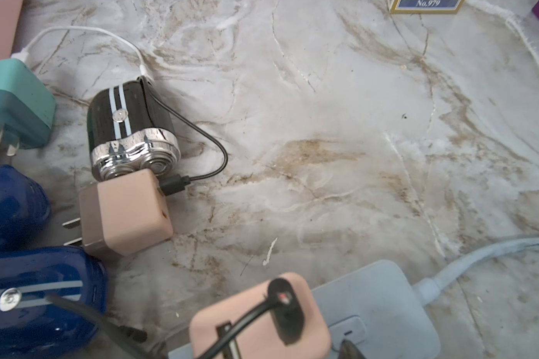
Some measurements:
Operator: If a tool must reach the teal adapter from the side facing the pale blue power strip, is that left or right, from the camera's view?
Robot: Right.
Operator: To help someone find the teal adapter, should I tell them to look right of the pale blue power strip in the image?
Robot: No.
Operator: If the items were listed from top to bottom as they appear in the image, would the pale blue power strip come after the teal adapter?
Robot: Yes.
